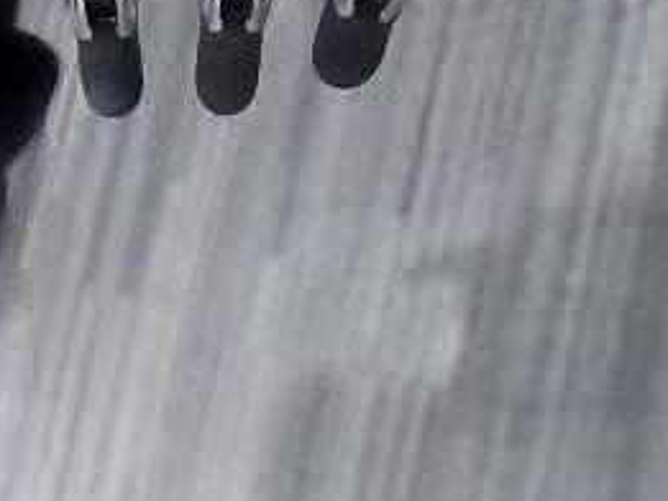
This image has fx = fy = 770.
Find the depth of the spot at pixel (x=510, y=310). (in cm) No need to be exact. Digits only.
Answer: 68
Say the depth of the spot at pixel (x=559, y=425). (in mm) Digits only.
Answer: 641
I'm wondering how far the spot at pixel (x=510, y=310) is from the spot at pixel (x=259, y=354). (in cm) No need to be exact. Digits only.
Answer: 24
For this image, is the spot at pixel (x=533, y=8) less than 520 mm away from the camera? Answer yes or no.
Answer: No
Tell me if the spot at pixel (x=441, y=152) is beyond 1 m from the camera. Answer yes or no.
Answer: No
